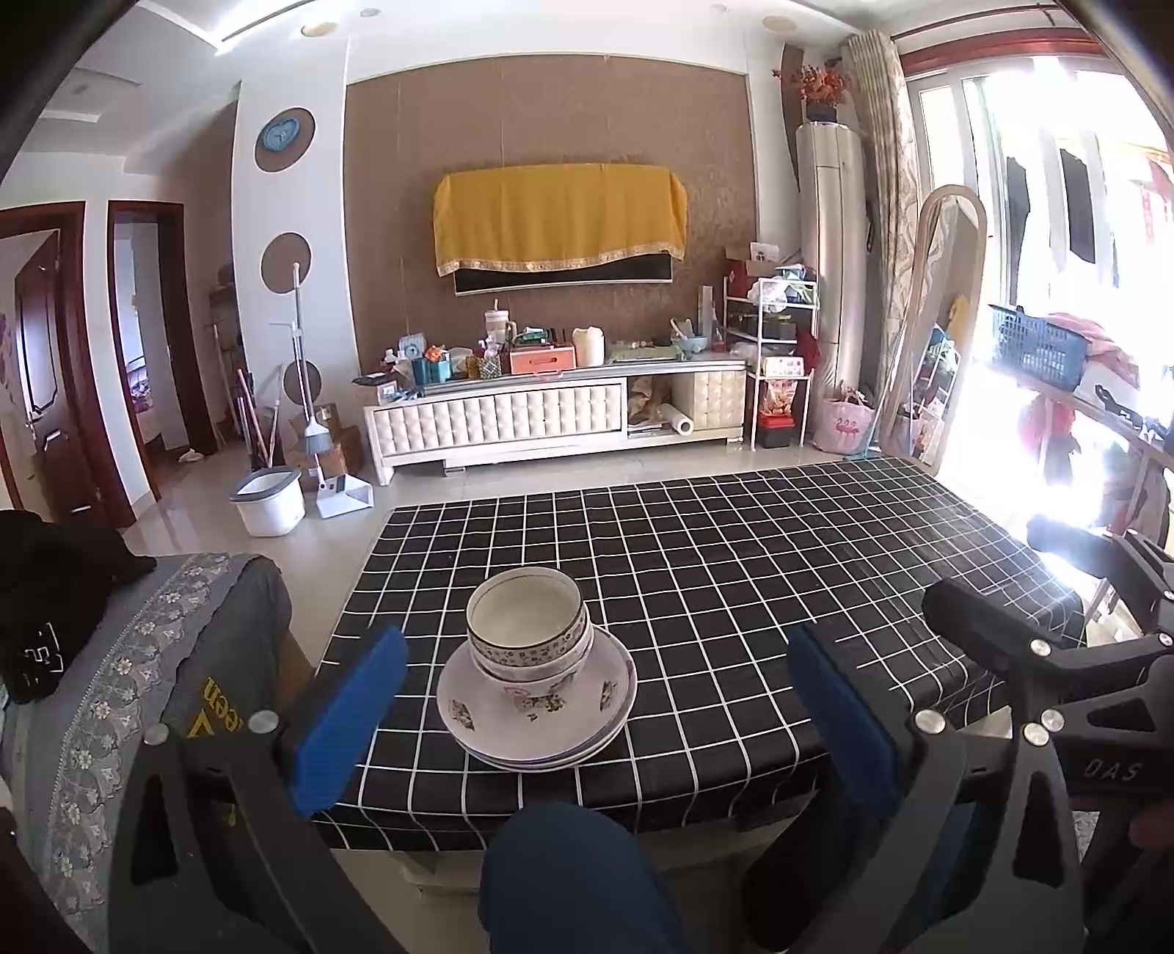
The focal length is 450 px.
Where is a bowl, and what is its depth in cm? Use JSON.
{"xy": [527, 614], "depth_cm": 34.1}
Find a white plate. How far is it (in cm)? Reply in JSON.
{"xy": [560, 723], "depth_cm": 35.5}
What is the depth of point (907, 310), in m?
1.78
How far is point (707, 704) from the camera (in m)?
0.39
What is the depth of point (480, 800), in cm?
30.2
